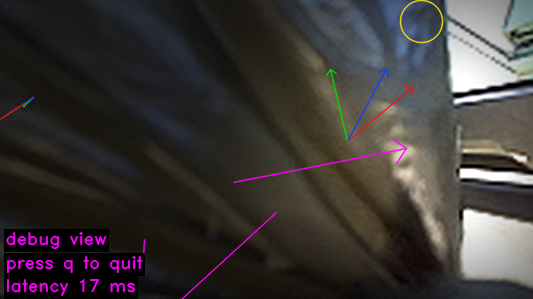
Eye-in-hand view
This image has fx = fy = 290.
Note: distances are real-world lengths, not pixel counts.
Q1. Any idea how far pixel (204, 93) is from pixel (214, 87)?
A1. Estimated: 3 mm.

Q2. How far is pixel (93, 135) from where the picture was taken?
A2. About 84 mm from the camera.

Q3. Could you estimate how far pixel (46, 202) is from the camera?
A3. Approximately 87 mm.

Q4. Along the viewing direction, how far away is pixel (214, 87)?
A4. The camera is 83 mm from pixel (214, 87).

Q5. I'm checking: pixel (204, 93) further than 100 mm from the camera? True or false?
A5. False.

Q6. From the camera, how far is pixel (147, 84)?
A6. It's 81 mm away.

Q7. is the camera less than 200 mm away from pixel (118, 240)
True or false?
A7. True.

